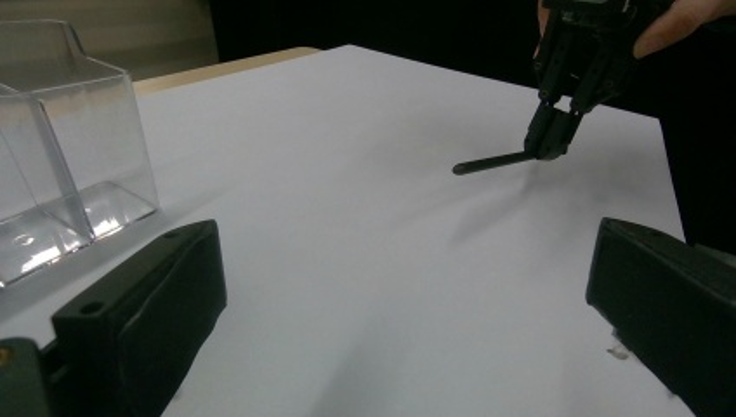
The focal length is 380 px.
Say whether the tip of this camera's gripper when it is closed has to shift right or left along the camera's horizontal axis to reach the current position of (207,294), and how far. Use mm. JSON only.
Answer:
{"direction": "left", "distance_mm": 44}

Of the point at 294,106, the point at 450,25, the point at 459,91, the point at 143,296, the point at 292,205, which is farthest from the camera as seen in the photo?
the point at 450,25

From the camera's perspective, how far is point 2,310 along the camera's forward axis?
16.7cm

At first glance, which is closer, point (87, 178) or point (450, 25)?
point (87, 178)

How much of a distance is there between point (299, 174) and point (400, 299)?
5.47 inches

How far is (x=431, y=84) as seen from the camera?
53.2 centimetres

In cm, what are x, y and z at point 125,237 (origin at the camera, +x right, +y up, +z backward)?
(-13.9, -1.6, -21.5)

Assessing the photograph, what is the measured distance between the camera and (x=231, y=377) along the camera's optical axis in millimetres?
154

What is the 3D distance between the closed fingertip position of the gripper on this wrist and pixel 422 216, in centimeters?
15.5

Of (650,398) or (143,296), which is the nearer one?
(143,296)

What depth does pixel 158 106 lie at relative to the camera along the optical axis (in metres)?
0.37

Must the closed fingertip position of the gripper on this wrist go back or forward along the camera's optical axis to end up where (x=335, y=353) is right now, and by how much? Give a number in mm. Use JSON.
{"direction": "forward", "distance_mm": 56}

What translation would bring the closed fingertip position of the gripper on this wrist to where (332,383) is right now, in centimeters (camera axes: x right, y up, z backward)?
(-2.5, -6.6, -4.4)

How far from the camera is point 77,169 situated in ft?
0.60

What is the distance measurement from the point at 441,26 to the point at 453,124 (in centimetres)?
93.9

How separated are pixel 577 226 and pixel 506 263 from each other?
0.274 feet

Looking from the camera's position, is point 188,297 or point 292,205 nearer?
point 188,297

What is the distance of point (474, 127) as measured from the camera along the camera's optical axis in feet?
1.36

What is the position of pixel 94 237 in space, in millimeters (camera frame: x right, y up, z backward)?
(-151, -16, -205)

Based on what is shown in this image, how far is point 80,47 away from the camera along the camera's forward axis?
0.672 ft

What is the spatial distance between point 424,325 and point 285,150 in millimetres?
201

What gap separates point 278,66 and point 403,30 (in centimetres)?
88.8

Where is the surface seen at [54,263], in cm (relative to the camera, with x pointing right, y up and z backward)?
(-16.1, -2.8, -19.2)

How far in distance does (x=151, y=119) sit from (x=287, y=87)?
0.538ft

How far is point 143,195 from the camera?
22.4cm

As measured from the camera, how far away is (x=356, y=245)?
23.2 cm

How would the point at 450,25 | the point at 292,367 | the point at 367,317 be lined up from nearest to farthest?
the point at 292,367 → the point at 367,317 → the point at 450,25
